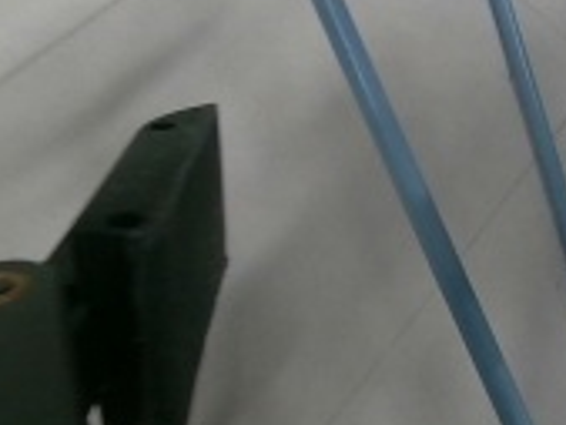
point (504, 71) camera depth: 178 mm
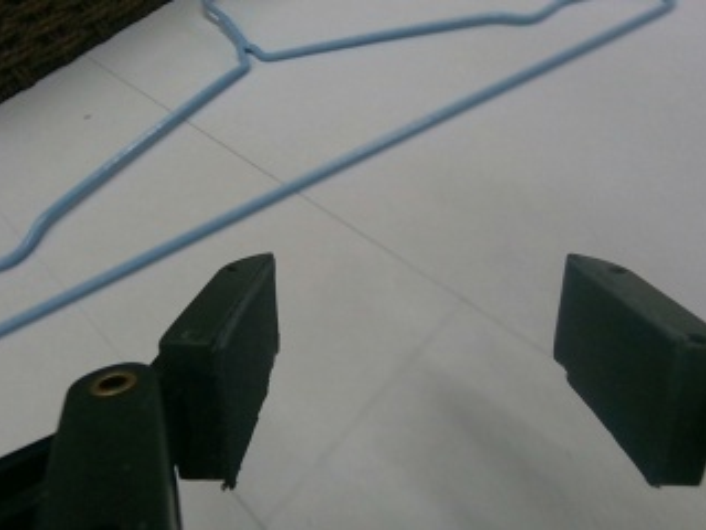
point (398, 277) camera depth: 173 mm
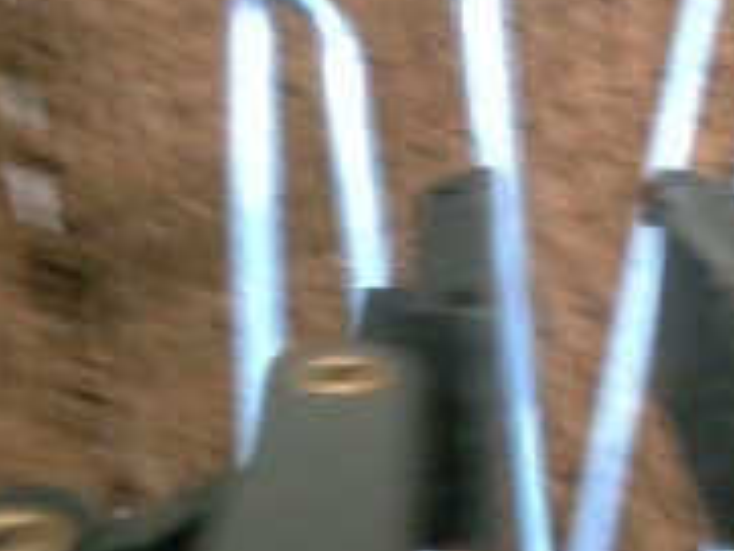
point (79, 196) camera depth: 201 mm
